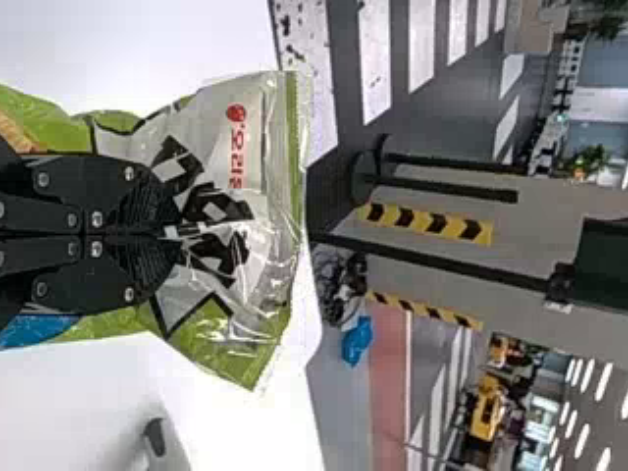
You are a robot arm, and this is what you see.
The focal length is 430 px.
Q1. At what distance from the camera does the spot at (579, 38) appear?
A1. About 1174 centimetres

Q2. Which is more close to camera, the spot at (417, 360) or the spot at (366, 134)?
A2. The spot at (366, 134)

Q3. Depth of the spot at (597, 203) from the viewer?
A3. About 240 centimetres

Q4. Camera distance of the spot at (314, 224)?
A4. About 225 centimetres

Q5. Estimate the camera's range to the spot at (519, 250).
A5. About 223 centimetres

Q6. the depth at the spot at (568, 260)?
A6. About 211 centimetres

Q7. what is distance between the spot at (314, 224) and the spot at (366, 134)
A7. About 70 centimetres

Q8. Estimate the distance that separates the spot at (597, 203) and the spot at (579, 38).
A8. About 1222 centimetres

